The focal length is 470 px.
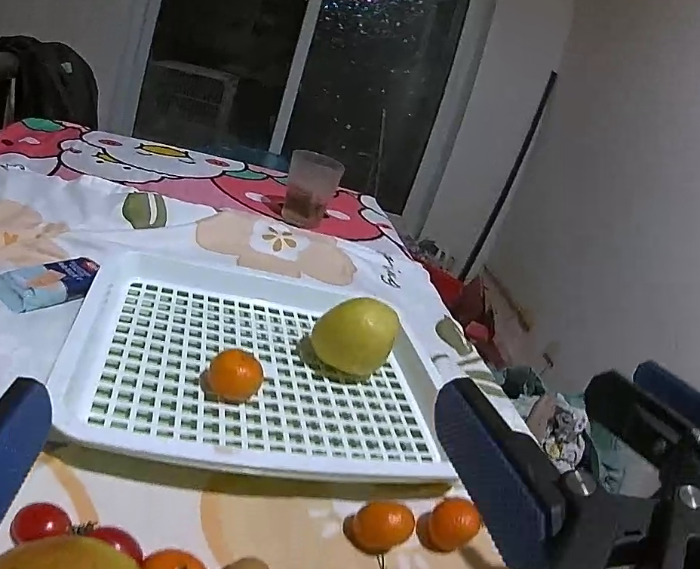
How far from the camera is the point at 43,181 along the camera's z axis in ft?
1.688

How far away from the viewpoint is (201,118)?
208.8 centimetres

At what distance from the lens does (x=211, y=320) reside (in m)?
0.414

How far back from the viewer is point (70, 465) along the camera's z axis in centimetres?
23.8

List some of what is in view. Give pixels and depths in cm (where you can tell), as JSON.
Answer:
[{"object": "white slotted tray", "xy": [106, 302]}, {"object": "yellow-green pear", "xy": [355, 336], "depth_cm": 39.4}, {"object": "small orange", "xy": [236, 375], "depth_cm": 32.3}, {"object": "plastic cup", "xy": [311, 186], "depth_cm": 71.8}, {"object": "blue packet", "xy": [44, 283], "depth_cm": 34.4}]

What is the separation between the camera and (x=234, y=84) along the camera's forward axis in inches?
79.79

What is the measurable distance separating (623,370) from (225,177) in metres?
1.444

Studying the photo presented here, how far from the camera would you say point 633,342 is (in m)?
1.402

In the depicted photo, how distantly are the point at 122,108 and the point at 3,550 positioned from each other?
217.4cm

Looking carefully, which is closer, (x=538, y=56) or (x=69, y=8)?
(x=69, y=8)

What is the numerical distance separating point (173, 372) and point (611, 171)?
6.061ft

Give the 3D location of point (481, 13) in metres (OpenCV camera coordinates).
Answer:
(0.713, -1.266, 1.926)

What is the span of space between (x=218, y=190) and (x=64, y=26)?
1654mm

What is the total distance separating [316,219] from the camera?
2.450 ft

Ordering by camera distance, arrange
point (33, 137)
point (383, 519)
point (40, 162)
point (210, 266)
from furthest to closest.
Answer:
point (33, 137), point (40, 162), point (210, 266), point (383, 519)

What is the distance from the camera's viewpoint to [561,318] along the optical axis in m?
1.807

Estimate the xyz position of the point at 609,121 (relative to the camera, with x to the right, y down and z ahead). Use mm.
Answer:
(1131, -628, 1646)
